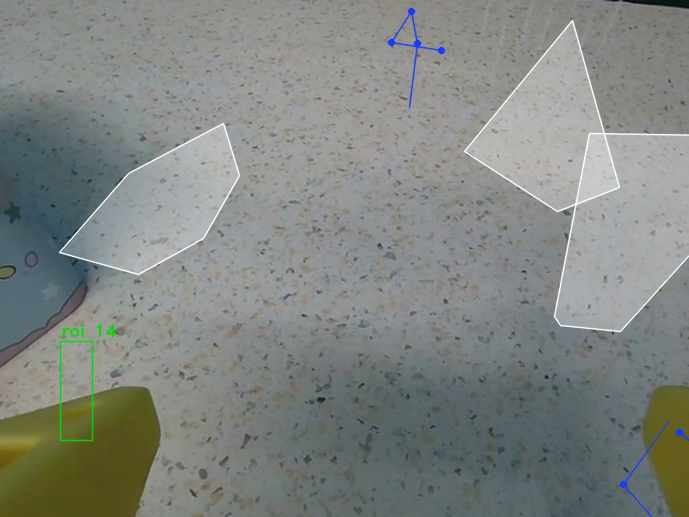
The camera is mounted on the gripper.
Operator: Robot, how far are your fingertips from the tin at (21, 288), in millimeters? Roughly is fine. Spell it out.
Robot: one hundred forty-eight millimetres
